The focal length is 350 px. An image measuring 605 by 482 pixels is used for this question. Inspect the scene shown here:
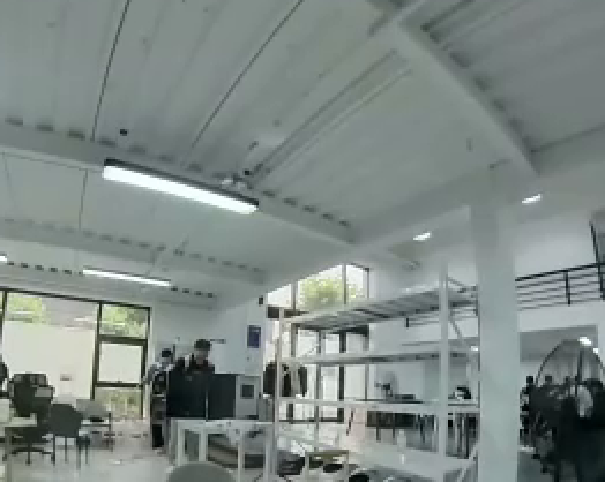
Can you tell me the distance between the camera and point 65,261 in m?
4.264

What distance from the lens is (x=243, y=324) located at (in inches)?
201.57

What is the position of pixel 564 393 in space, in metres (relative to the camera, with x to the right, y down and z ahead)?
(1.518, 0.751, 1.601)

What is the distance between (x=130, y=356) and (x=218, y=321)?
1.387 meters

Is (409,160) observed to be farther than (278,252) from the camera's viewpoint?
No

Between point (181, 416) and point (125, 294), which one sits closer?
point (181, 416)

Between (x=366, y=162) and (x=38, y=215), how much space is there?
3581mm

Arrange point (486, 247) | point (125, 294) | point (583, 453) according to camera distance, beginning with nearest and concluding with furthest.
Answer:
point (583, 453) → point (486, 247) → point (125, 294)

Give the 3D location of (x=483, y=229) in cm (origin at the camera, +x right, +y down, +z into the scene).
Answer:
(147.1, -15.3, 278.5)

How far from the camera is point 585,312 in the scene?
584.7cm

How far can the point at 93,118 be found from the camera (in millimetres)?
2413

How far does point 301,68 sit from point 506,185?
5.954 ft

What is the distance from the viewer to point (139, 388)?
4156mm

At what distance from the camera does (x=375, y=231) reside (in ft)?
12.249

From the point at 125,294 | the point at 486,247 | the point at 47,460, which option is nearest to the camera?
the point at 486,247

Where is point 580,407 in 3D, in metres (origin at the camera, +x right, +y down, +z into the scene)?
(1.458, 0.734, 1.390)

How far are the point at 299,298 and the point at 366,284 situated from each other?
1142 millimetres

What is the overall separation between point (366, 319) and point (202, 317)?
2699 mm

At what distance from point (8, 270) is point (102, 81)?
3.669m

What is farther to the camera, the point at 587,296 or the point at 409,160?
the point at 587,296

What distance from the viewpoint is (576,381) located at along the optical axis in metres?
1.608

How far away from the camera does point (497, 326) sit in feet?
7.904

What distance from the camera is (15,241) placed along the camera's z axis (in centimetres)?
353.4
